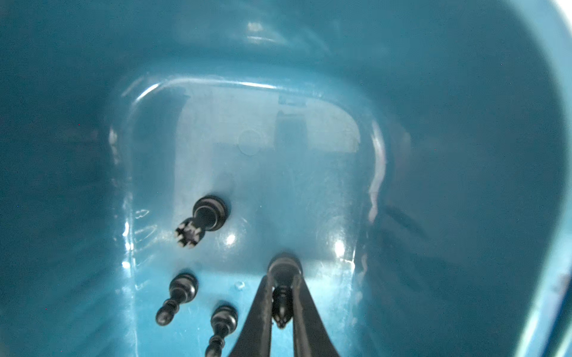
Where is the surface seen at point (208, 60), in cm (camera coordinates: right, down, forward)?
(-3.2, -4.6, 8.8)

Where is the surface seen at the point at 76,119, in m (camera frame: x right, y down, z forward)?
(-0.087, -0.021, 0.085)

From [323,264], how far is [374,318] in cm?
3.5

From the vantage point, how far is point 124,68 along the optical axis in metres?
0.09

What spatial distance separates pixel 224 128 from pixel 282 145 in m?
0.03

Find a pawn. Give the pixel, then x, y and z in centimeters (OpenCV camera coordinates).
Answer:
(178, 297), at (-5.7, 6.3, 10.9)

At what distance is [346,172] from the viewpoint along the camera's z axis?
0.339ft

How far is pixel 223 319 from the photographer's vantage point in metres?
0.12

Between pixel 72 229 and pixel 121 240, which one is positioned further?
pixel 121 240

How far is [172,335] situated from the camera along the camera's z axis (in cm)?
12.5

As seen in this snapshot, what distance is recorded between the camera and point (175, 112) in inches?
3.97

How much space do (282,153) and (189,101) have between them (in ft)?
0.17

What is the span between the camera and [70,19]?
0.06 metres

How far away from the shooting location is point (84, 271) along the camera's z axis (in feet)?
0.32

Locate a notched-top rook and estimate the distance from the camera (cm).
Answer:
(204, 221), 9.5 cm

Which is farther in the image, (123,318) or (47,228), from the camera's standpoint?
(123,318)

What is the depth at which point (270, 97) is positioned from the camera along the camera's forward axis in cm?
9.9

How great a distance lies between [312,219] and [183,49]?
0.09m

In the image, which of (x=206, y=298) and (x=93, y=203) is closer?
(x=93, y=203)
